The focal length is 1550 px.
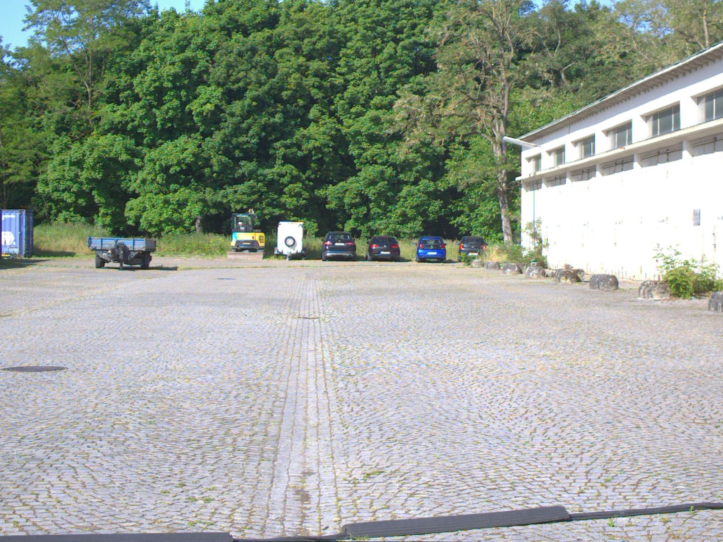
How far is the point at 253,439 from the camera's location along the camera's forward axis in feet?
38.1

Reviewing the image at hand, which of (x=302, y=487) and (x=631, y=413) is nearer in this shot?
(x=302, y=487)

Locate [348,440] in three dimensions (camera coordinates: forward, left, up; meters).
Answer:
(11.59, 0.10, -1.26)

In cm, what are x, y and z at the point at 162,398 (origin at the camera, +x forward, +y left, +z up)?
(1397, 180, -114)

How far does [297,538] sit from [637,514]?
186 cm

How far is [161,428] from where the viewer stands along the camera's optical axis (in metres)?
11.8

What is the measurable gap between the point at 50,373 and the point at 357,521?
8696mm

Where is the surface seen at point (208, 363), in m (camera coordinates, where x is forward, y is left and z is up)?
(17.86, 1.77, -1.06)

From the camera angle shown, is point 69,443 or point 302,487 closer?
point 302,487

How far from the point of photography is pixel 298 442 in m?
11.5

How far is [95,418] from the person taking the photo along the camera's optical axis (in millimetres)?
12328

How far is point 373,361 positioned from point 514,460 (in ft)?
26.7

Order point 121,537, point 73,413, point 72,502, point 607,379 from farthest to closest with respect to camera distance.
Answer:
point 607,379 → point 73,413 → point 72,502 → point 121,537

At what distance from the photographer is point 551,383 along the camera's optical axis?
15389 millimetres

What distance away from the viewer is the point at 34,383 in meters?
15.3

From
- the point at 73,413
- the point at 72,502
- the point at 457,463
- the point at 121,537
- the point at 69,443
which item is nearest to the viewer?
the point at 121,537

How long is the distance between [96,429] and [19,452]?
1.35 metres

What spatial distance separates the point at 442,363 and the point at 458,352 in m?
1.71

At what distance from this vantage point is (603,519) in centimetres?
825

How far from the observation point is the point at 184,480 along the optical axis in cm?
949

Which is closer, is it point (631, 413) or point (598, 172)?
point (631, 413)

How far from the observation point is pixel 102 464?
10003 millimetres

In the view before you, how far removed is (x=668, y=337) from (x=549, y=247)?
41.4 meters
